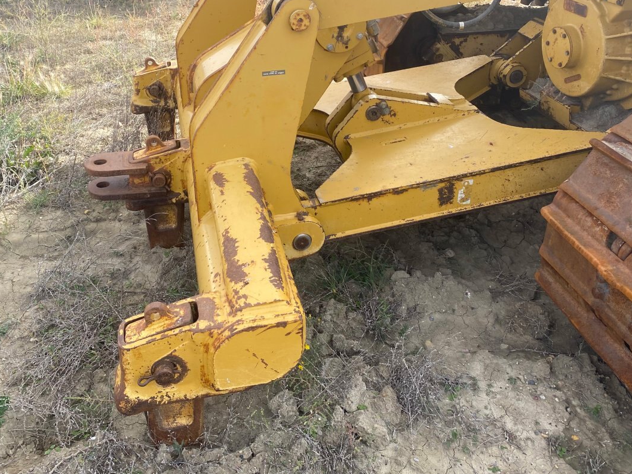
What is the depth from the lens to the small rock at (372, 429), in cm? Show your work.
Edge pixels: (355, 412), (387, 445)
Actual size across the view ≈ 16.6 cm
Apparent size = √((387 − 355)² + (445 − 412)²) = 46 px
Focal length ≈ 620 px
Depth = focal length × actual size / apparent size = 620 × 16.6 / 46 = 223.7 cm
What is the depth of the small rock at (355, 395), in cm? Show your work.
Edge pixels: (355, 374), (355, 411)
Actual size across the view ≈ 13.7 cm
Apparent size = 411 − 374 = 37 px
Depth = focal length × actual size / apparent size = 620 × 13.7 / 37 = 229.6 cm
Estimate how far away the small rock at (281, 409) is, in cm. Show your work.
Edge pixels: (273, 396), (294, 421)
Actual size across the view ≈ 11.8 cm
Apparent size = √((294 − 273)² + (421 − 396)²) = 33 px
Depth = focal length × actual size / apparent size = 620 × 11.8 / 33 = 221.7 cm
